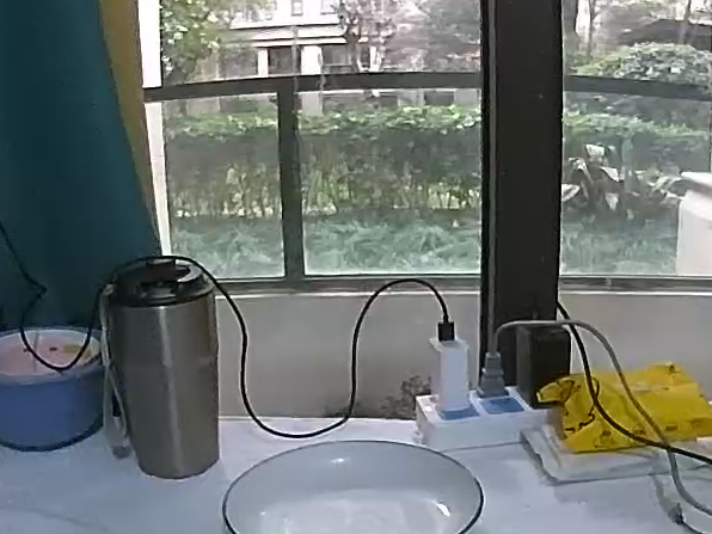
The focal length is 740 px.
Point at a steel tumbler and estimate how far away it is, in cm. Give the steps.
Position in the image: (164, 367)
Endpoints: (159, 478), (160, 256)
Size in pixels = sqrt((160 - 159)^2 + (478 - 256)^2) = 222 px
Real size: about 18.1 cm
Depth = focal length * real size / size in pixels = 740 * 18.1 / 222 = 60.3 cm
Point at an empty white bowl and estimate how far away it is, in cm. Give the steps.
Position in the image: (354, 509)
Endpoints: (221, 515), (482, 515)
Size in pixels = 482 - 221 = 261 px
Real size: about 17.6 cm
Depth = focal length * real size / size in pixels = 740 * 17.6 / 261 = 49.9 cm
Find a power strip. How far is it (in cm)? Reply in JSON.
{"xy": [477, 411], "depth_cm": 64.2}
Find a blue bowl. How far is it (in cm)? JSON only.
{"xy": [34, 388], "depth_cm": 56.7}
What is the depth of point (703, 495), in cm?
52.1
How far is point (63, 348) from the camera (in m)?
0.67
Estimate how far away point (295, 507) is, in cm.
52.8
